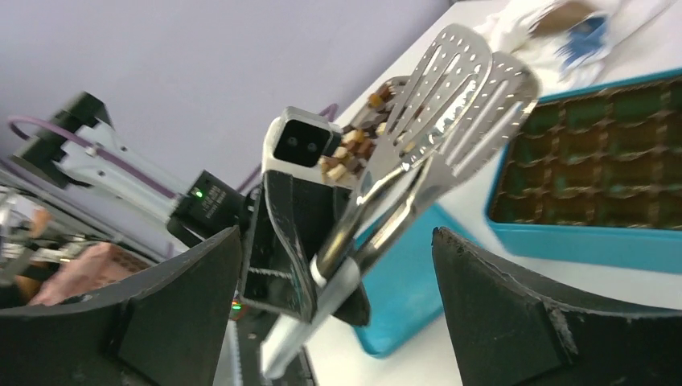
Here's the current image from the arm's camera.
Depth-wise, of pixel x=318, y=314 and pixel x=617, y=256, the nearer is pixel x=318, y=314.
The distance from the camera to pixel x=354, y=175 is 26.3 inches.
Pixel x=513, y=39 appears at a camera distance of 20.3 inches.
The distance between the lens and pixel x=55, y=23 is 25.6 inches.
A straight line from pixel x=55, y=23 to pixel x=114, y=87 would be 5.4 inches long.
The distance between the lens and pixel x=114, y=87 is 28.5 inches.
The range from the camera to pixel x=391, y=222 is 7.3 inches.
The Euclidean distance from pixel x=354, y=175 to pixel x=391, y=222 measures 19.1 inches.
